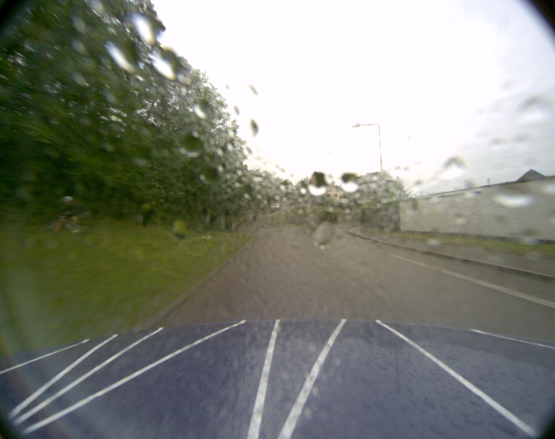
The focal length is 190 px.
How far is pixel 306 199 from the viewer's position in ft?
177

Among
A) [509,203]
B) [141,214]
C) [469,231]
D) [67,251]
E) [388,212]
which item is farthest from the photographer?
[388,212]

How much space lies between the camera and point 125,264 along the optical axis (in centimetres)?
453

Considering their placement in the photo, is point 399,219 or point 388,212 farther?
point 388,212

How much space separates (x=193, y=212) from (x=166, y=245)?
341 inches

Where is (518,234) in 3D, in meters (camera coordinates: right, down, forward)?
(9.11, 0.48, 7.40)

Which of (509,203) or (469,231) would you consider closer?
(509,203)

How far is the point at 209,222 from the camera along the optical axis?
18.4 m

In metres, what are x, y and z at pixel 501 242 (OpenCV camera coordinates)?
(8.73, 0.81, 7.64)

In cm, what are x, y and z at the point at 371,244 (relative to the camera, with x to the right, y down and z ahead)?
(548, 132, 1154)

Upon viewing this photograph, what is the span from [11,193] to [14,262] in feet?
15.7

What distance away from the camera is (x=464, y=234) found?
9.79m

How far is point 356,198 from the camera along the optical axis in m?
79.3

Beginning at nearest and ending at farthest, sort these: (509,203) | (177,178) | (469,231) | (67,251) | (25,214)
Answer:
(67,251)
(25,214)
(509,203)
(469,231)
(177,178)

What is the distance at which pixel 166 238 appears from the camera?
780cm

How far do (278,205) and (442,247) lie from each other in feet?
193

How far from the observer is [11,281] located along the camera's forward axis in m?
3.59

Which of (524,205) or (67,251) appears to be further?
(524,205)

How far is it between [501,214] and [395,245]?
157 inches

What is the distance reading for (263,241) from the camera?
609 inches

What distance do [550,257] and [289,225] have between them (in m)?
33.3

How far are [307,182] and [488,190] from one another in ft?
155

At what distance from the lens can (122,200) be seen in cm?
1036
